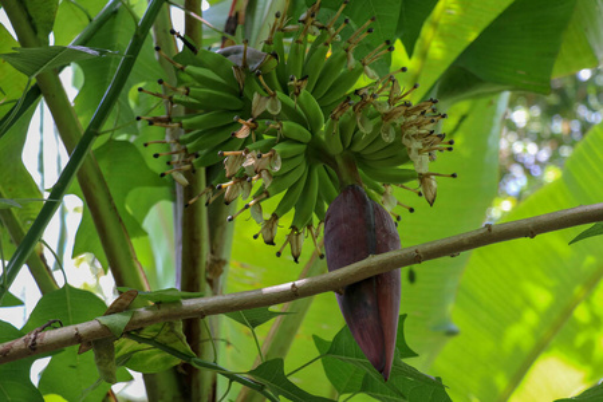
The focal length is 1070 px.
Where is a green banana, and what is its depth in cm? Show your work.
Location: (204, 119)
Endpoints: (172, 121), (233, 115)
Apparent span = √((233 − 172)² + (121 − 115)²) = 61 px
Actual span ≈ 8.0 cm
Distance = focal length × actual span ÷ apparent span = 1070 × 8.0 ÷ 61 = 140.3 cm
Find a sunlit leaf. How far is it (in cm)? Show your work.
Location: (152, 354)
Endpoints: (118, 359), (185, 339)
Apparent span = √((185 − 118)² + (359 − 339)²) = 70 px
Actual span ≈ 8.1 cm
Distance = focal length × actual span ÷ apparent span = 1070 × 8.1 ÷ 70 = 123.8 cm
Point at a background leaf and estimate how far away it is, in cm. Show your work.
Location: (253, 316)
Endpoints: (225, 315), (286, 312)
Apparent span = √((286 − 225)² + (315 − 312)²) = 61 px
Actual span ≈ 6.9 cm
Distance = focal length × actual span ÷ apparent span = 1070 × 6.9 ÷ 61 = 121.0 cm
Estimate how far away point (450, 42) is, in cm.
192.4
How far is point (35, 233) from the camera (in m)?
1.240
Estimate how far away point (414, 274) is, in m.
2.019
